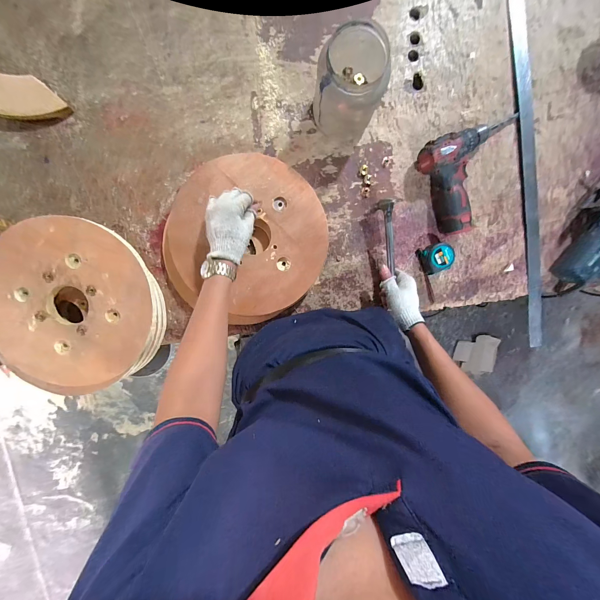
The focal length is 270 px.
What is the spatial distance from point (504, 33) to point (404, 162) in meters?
0.31

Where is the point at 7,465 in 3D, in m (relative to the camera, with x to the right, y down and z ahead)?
(-1.555, 0.882, 1.413)

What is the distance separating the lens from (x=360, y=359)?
0.35 m

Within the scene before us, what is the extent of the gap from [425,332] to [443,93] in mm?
499

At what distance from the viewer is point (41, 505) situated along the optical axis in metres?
1.45

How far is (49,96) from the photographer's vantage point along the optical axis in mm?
531

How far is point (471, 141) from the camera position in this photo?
52.6cm

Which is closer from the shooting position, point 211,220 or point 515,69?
point 211,220

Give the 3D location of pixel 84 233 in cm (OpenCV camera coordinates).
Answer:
(-39.4, -12.1, 48.5)

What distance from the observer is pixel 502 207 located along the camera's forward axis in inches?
23.09

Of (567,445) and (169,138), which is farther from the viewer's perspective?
(567,445)

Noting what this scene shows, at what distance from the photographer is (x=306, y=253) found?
0.55 metres

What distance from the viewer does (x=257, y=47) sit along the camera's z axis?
1.760ft

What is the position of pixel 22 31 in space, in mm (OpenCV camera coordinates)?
(-541, -523, 518)

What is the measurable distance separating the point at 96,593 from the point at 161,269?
529mm

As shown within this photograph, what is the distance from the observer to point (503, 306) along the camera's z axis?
1.28 metres

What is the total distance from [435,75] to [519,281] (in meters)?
0.48

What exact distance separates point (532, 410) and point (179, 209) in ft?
5.73

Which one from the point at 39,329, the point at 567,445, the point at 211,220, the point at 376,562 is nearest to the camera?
the point at 376,562

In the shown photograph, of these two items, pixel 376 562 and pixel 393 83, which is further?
pixel 393 83

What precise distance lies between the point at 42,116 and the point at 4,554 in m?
2.33

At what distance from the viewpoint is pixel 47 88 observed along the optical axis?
53.0 cm

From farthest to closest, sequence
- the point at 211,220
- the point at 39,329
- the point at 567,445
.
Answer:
the point at 567,445 > the point at 39,329 > the point at 211,220
